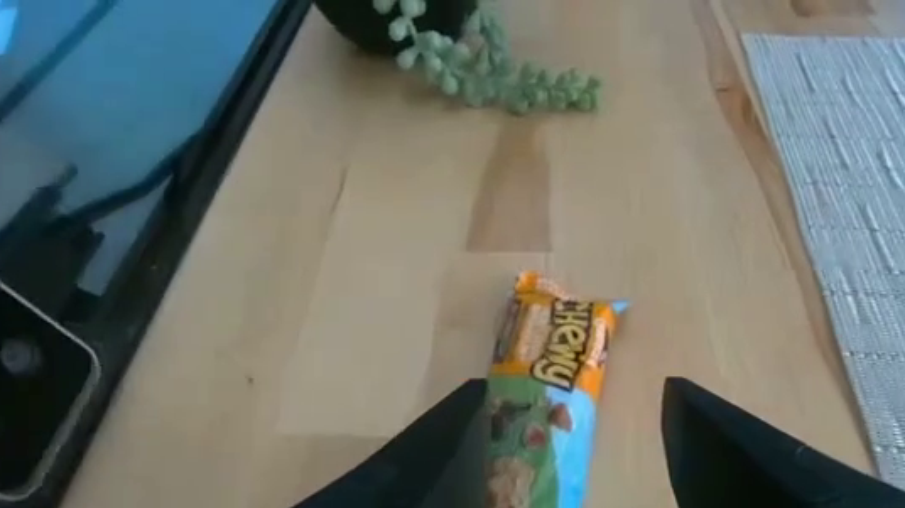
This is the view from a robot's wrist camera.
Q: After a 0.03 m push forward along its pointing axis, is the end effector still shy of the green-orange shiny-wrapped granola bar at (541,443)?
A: No.
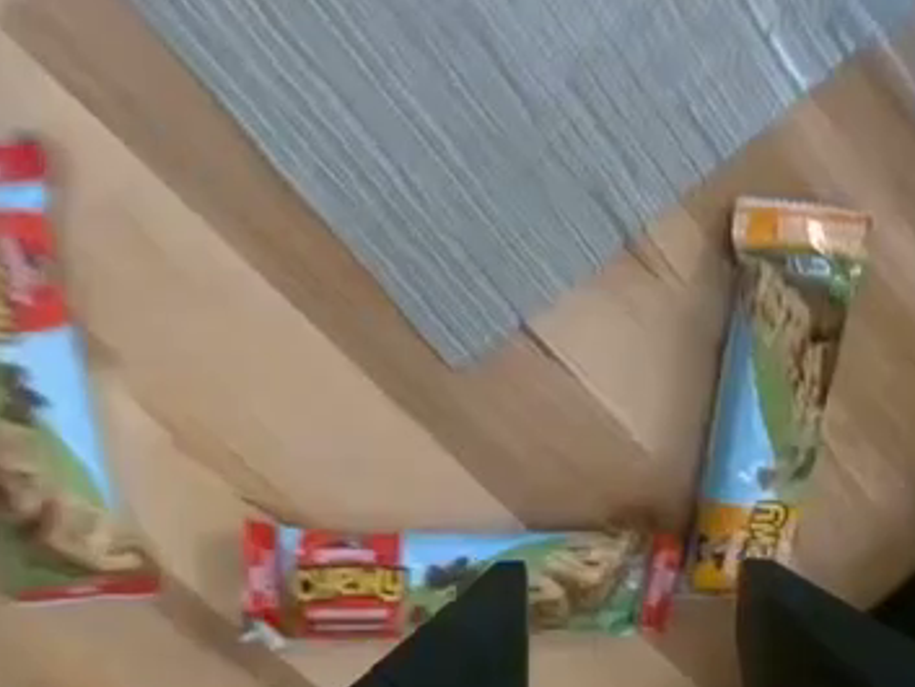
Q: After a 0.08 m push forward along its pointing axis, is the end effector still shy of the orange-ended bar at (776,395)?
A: Yes.
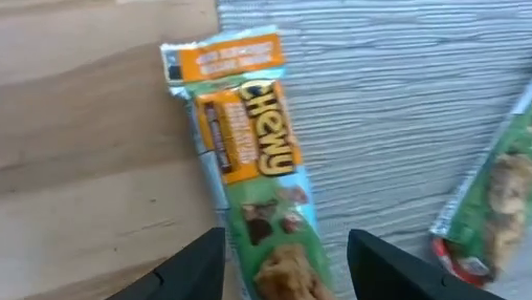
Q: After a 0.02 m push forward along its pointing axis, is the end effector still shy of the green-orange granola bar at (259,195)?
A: No.
